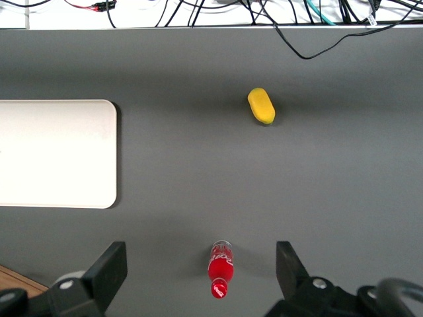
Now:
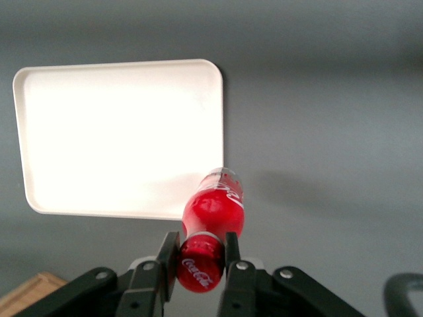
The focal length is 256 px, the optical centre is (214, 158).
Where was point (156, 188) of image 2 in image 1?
[71, 186]
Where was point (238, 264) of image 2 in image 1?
on the gripper
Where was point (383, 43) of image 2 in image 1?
[215, 93]
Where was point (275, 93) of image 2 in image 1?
[151, 122]
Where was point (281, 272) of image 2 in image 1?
on the gripper
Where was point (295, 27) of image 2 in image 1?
[162, 82]
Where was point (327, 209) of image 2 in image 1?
[186, 200]
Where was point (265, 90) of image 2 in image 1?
[144, 120]
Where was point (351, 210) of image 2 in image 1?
[201, 200]
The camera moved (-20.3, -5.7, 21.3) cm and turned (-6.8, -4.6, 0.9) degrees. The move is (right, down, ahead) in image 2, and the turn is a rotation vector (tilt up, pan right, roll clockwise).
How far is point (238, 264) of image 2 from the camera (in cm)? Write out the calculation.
Same point in image 1: it moves with the camera, so can't triangulate
Depth ≈ 11.1 cm
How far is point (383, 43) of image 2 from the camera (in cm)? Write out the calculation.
Same point in image 1: (215, 93)
Lens distortion: small
Without the rotation = (215, 93) rotated by (6.8, 4.6, -0.9) degrees = (235, 59)
Disparity in x = 235 - 383 = -148 px
Pixels from centre = 235 - 214 = 21 px
Depth = (focal length * move right - pixels from centre * move ahead) / disparity = (256 * (-20.3) - 21 * 21.3) / (-148) = (-5196.8 - 447.3) / (-148) = -5644.1 / (-148) = 38.1 cm
